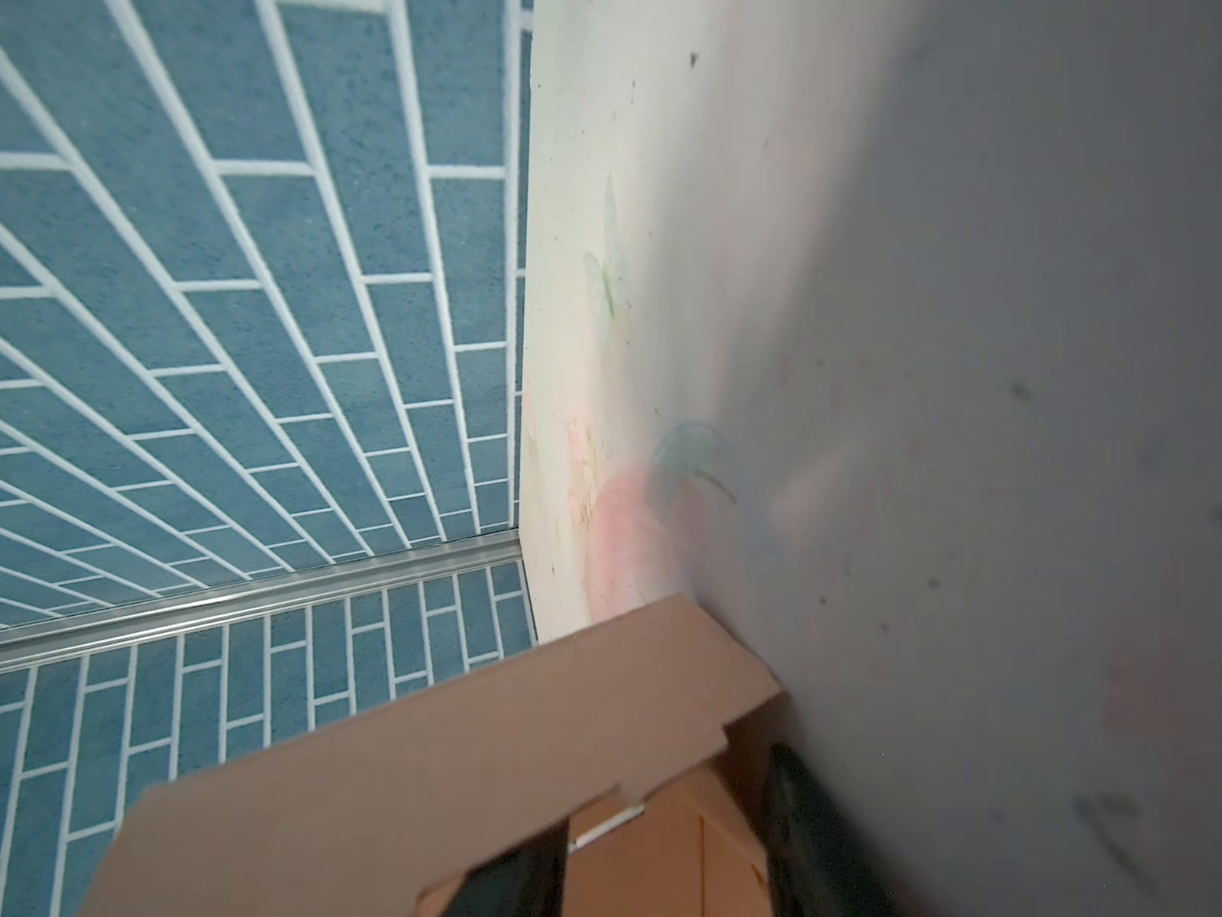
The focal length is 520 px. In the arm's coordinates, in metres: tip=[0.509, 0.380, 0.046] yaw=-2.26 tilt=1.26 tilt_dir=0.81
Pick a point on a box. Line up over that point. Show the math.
Box: at (353, 819)
Going straight down, the gripper lands at: (766, 740)
Gap right in the picture ≈ 0.003 m
Gap up in the picture ≈ 0.013 m, after correcting for the viewing angle (in raw pixels, the point is below the landing spot)
Picture right, in the arm's axes = (cos(yaw), sin(yaw)) = (cos(-2.26), sin(-2.26)) = (-0.636, -0.772)
Picture up, in the arm's axes = (-sin(yaw), cos(yaw)) = (0.772, -0.636)
Move = gap right · picture right + gap up · picture up = 0.003 · (-0.636, -0.772) + 0.013 · (0.772, -0.636) = (0.008, -0.011) m
Goal = tip + move = (0.509, 0.380) + (0.008, -0.011) = (0.517, 0.369) m
Distance to move = √(0.008² + (-0.011)²) = 0.014 m
Lined up before the move (within 0.02 m)? 0.014 < 0.02, so yes
